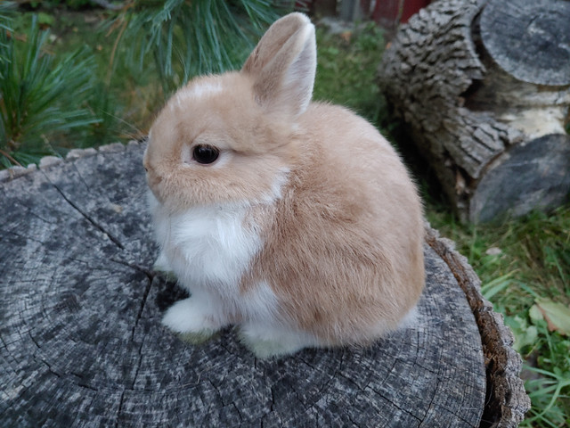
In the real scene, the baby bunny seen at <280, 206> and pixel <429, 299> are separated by 112 mm, point to point.
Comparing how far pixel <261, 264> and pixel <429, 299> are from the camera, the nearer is pixel <261, 264>.
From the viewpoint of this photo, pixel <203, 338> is 377 mm away.
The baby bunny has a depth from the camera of 344 mm.
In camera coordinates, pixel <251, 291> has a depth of 349 mm.
